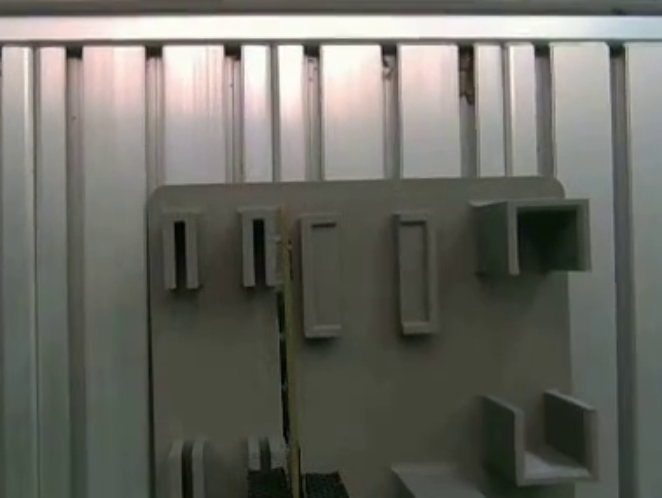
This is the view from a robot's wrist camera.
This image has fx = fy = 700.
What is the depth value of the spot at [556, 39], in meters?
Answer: 0.369 meters.
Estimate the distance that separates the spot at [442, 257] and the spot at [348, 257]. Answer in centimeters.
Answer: 4.7 centimeters.
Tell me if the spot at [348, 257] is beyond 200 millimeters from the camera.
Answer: Yes.
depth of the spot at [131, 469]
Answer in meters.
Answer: 0.333 meters.
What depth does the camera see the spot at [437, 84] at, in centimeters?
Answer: 35.8 centimeters.
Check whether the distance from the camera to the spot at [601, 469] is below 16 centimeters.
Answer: No.
